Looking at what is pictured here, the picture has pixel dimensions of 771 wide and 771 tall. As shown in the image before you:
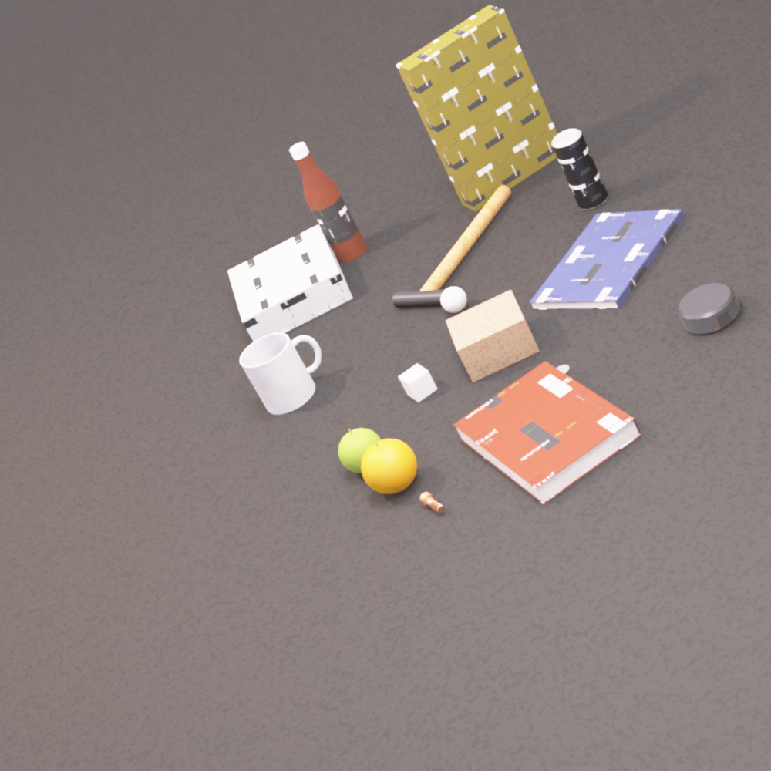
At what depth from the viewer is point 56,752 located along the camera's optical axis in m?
2.451

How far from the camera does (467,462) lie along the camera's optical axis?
2.583 metres

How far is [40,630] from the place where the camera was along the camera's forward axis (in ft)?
8.900

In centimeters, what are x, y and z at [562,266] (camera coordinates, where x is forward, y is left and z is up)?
(288.5, -28.4, 19.1)

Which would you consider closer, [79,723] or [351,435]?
[79,723]

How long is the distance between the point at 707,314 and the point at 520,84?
0.761m

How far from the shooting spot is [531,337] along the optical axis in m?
2.725

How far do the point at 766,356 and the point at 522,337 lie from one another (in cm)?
40.2

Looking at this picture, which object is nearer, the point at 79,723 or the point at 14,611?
the point at 79,723

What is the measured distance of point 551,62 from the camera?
3.577 m

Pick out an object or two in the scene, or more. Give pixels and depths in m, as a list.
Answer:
- book (607,260): 2.838 m
- cube (418,382): 2.759 m

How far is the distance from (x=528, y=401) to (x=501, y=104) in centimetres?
76.1

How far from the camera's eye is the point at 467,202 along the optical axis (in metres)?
3.205

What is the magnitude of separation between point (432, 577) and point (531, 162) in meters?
1.059

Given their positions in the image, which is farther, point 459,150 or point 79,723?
point 459,150

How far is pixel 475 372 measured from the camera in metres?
2.740

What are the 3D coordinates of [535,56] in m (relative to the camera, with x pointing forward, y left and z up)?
(3.632, -0.303, 0.664)

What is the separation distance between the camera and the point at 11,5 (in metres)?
5.710
